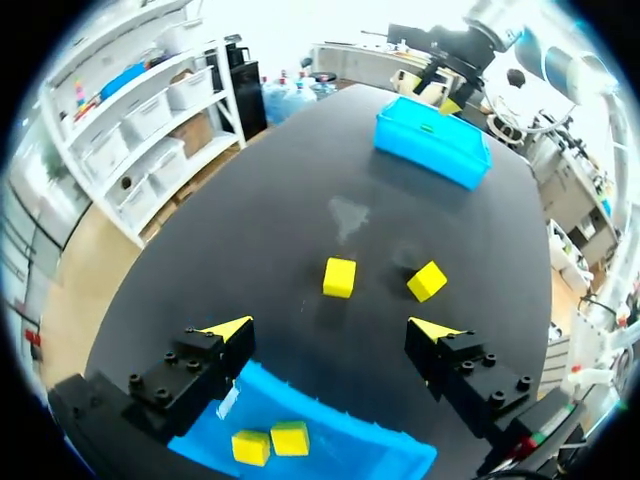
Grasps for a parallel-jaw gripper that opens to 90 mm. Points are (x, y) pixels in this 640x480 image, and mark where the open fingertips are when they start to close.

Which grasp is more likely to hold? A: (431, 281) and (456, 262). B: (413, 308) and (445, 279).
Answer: B

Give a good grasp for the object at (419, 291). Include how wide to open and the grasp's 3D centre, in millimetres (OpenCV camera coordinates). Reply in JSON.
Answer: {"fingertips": [[409, 261], [431, 311]], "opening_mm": 67, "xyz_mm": [108, 50, 231]}

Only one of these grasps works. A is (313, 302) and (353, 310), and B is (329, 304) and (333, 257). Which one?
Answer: B

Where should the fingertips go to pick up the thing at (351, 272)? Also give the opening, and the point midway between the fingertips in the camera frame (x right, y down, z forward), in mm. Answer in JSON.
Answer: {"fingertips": [[315, 277], [361, 284]], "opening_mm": 51, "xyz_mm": [10, 41, 232]}

